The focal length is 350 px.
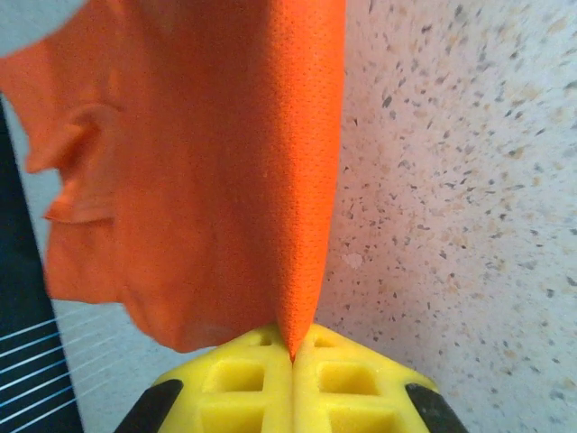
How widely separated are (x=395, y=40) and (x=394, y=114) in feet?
0.094

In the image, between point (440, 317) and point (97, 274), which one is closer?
point (440, 317)

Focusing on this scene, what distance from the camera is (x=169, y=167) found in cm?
22.2

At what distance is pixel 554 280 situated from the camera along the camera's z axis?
4.80 inches

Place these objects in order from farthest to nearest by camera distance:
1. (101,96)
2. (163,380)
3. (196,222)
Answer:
(101,96) > (196,222) > (163,380)

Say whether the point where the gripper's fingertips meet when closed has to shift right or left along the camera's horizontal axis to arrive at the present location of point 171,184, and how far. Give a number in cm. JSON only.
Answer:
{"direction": "left", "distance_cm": 7.6}

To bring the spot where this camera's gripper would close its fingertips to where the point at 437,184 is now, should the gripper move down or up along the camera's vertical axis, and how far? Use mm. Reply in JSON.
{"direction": "up", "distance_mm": 47}

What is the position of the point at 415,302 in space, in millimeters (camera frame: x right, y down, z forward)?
(56, 38, 153)

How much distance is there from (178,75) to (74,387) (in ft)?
1.411

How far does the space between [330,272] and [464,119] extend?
0.300 ft

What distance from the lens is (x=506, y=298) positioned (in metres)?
0.132

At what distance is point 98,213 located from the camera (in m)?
0.284

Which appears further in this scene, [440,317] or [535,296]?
[440,317]

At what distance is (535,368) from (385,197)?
3.37 inches

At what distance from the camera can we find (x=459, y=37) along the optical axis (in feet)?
0.412

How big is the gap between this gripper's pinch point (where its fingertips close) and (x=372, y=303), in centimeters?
8.3

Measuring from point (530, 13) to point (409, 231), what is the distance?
0.085 meters

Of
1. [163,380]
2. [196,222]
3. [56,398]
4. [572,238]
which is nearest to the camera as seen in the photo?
[163,380]

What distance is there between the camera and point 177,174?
0.219 meters

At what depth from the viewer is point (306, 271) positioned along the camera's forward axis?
3.26 inches

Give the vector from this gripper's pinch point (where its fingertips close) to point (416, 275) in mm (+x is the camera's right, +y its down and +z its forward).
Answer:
(54, -9, 58)

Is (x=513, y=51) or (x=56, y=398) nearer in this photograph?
(x=513, y=51)

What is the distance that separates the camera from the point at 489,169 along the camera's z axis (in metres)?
0.127

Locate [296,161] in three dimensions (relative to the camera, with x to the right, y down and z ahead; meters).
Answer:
(0.002, -0.013, 0.080)

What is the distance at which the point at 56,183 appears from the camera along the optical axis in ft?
1.162

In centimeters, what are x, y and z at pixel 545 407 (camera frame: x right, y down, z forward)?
(9.7, 7.2, 13.1)

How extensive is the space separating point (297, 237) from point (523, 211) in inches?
3.62
